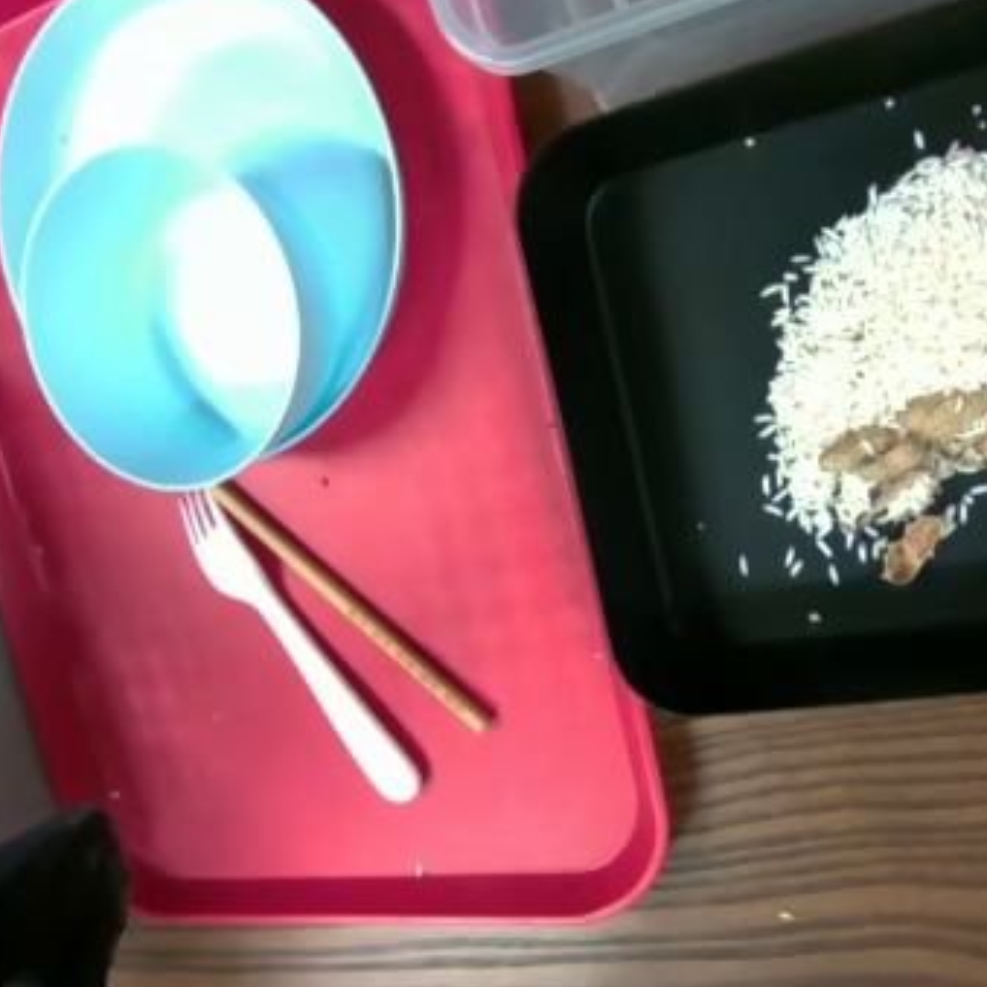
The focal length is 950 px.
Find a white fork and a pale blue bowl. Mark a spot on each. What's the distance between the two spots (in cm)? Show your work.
White fork: at (225, 557), depth ≈ 39.2 cm
Pale blue bowl: at (161, 310), depth ≈ 38.0 cm
Gap across the image ≈ 10.3 cm
Depth gap = 39.2 - 38.0 = 1.2 cm
Total distance = sqrt(gap across the image^2 + depth gap^2) = sqrt(10.3^2 + 1.2^2) = 10.4 cm
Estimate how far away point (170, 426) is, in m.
0.372
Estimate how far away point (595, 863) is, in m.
0.370
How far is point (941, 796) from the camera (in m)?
0.321
